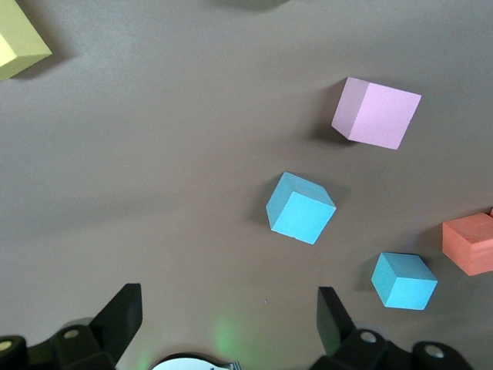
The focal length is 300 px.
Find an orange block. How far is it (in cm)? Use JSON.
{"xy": [467, 235], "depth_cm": 40.9}
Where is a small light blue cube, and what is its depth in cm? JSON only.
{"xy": [300, 207], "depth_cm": 35.7}
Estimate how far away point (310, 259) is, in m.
0.470
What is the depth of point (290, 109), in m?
0.362
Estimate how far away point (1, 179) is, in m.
0.379
